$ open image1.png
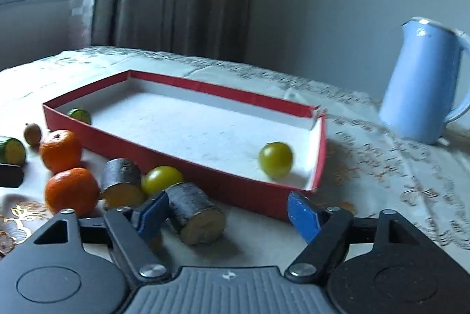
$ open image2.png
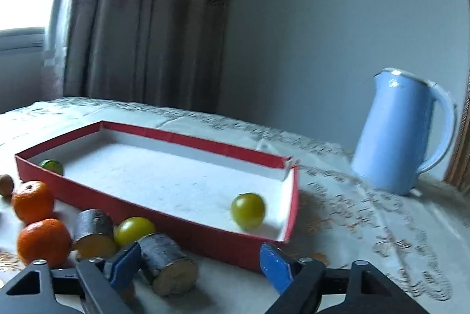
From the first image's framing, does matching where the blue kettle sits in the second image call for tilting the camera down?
no
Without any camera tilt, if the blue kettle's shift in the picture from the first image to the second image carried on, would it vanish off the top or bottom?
bottom
